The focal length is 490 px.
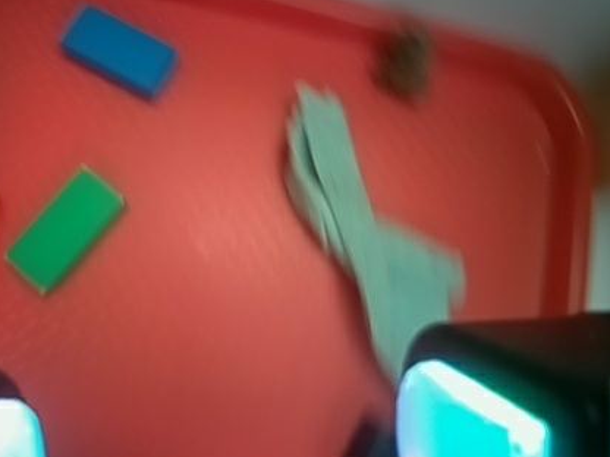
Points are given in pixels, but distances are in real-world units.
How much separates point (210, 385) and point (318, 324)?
0.07 metres

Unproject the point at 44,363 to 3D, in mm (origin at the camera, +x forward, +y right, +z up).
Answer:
(247, -141, -75)

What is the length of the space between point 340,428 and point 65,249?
18.1 cm

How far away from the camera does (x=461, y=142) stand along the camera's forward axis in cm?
31.0

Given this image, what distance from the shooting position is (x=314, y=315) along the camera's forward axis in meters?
0.28

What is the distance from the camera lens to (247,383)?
10.59 inches

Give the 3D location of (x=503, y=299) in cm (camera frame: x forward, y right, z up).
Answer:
(30.5, 11.8, -4.2)

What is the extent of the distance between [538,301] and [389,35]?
0.18m

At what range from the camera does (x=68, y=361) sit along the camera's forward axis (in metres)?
0.25

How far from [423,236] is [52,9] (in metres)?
0.26

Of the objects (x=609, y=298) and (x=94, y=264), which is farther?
(x=609, y=298)

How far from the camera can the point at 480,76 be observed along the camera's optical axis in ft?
1.04

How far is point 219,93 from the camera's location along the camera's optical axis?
28.3 centimetres

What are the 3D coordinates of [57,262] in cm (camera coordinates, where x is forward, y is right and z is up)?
(24.4, -13.2, -1.9)

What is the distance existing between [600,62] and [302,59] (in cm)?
18.7

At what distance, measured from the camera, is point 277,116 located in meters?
0.29

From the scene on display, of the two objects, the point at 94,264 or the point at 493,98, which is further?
the point at 493,98

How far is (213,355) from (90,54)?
18.6 cm

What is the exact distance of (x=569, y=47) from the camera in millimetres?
312

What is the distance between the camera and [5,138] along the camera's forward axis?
10.00 inches
